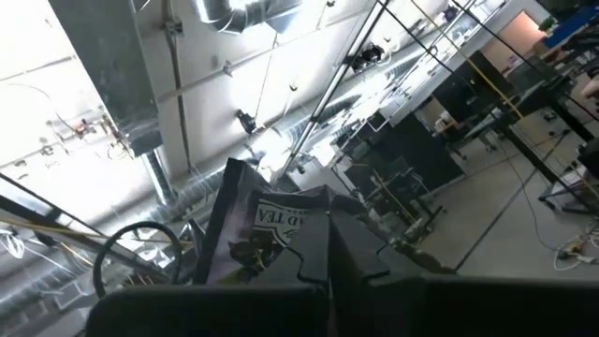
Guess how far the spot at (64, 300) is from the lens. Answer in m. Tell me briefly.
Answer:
3.70 metres from the camera.
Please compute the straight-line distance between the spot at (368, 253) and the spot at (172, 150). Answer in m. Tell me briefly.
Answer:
Roughly 3.98 metres in a straight line.
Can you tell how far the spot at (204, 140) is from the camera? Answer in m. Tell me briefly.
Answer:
Depth: 4.05 metres.
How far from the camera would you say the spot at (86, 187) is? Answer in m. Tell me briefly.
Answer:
About 3.04 metres from the camera.
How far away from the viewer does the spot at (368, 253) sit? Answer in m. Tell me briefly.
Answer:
It's 0.07 metres away.
